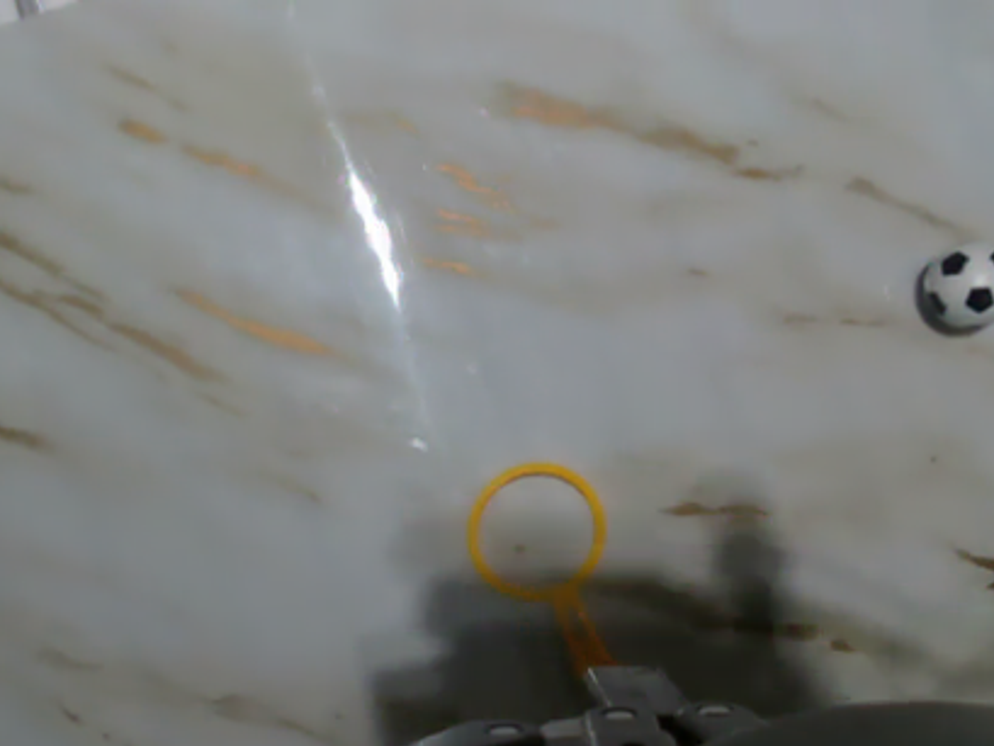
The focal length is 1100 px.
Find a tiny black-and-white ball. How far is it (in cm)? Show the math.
Location: (970, 280)
Opposite edges: (952, 253), (988, 325)
Size in pixels = sqrt((988 - 952)^2 + (325 - 253)^2) = 80 px
Physical size ≈ 3.2 cm
Depth = focal length * physical size / size in pixels = 1100 * 3.2 / 80 = 44.0 cm
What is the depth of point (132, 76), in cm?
45.7
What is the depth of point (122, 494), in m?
0.46
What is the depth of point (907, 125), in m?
0.47
